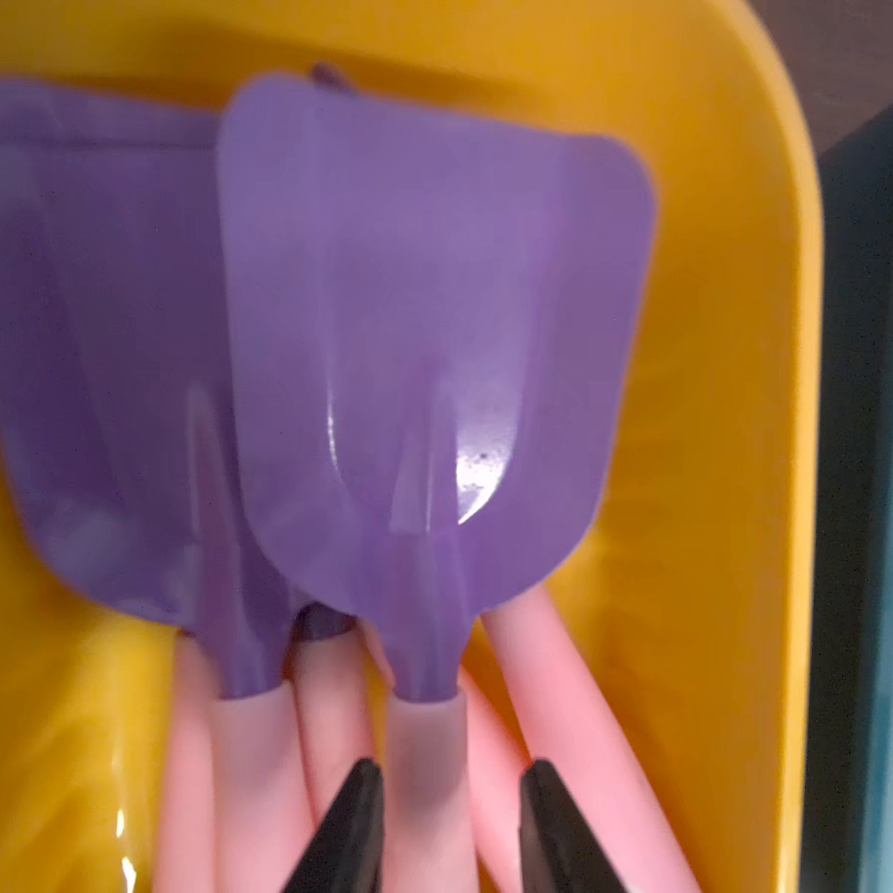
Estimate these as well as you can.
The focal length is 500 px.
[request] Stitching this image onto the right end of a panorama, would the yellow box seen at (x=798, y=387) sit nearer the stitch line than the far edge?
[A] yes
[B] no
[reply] B
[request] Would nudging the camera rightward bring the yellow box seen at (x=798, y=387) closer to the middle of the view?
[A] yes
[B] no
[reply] A
